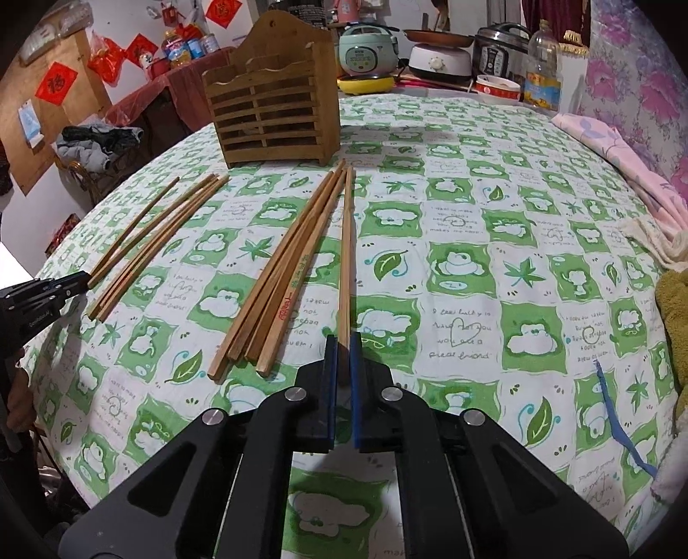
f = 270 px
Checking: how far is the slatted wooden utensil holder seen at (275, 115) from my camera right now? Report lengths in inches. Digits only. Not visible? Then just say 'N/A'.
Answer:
10
